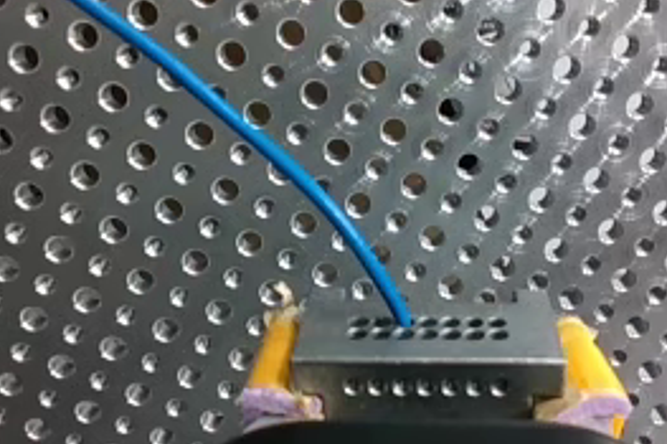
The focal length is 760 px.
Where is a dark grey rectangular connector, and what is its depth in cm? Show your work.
Position in the image: (470, 364)
Endpoints: (292, 360), (561, 353)
Apparent size = √((561 − 292)² + (360 − 353)²) = 269 px
Physical size ≈ 4.1 cm
Depth = focal length × physical size ÷ apparent size = 760 × 4.1 ÷ 269 = 11.6 cm
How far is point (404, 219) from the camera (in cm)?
26.7
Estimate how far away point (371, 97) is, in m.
0.25
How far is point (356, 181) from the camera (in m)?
0.26
